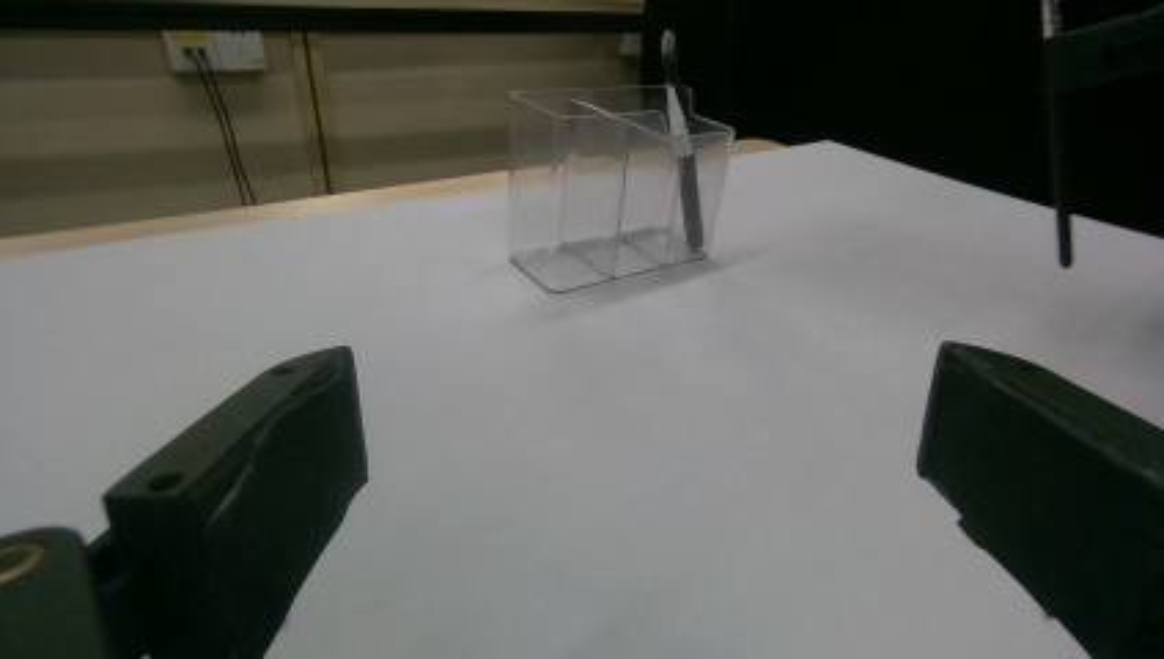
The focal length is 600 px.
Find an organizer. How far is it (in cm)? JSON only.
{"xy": [616, 177], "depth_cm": 32.4}
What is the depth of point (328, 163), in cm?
144.1
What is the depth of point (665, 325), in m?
0.33
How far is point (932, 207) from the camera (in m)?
0.53
